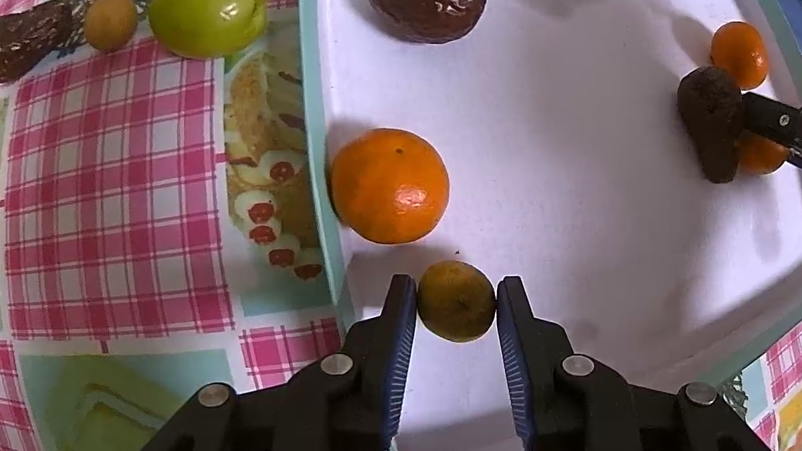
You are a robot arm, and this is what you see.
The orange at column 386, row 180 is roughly 1.4 in across.
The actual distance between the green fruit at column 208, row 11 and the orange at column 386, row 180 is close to 3.5 in.
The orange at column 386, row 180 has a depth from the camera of 4.5 in.
